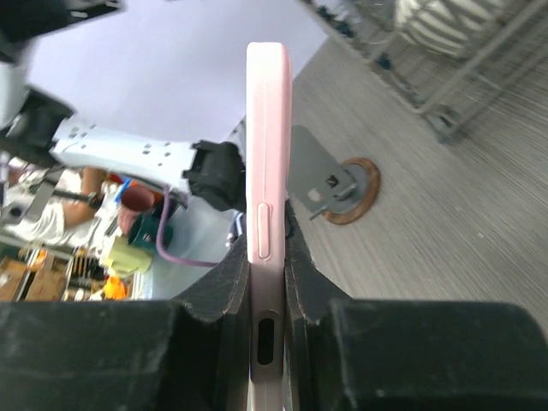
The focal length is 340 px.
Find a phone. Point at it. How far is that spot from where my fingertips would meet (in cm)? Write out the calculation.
Where the fingertips would meet: at (269, 245), depth ~ 14.9 cm
Phone: at (269, 64), depth ~ 9.4 cm
Ahead = object depth - fingertip depth = 9.4 - 14.9 = -5.5 cm
Right of the fingertips ~ 0.1 cm
Down from the fingertips ~ -5.7 cm
Total distance = sqrt(ahead**2 + right**2 + down**2) = sqrt((-5.5)**2 + 0.1**2 + (-5.7)**2) = 7.9 cm
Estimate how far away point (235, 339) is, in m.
0.071
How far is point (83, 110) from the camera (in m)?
0.709
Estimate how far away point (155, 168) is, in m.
0.470
